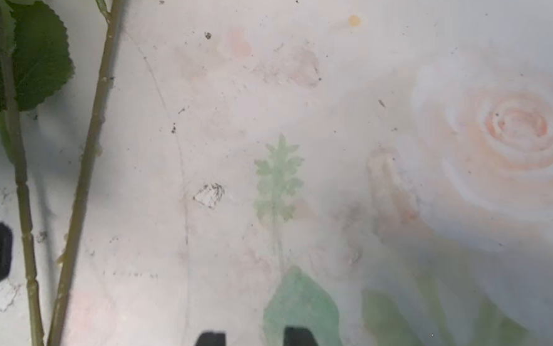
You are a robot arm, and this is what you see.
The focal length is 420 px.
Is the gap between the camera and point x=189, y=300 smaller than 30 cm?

yes

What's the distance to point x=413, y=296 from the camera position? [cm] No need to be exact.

18 cm

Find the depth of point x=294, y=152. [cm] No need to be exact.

19 cm

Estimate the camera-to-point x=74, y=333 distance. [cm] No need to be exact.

17 cm

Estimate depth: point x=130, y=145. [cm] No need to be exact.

19 cm

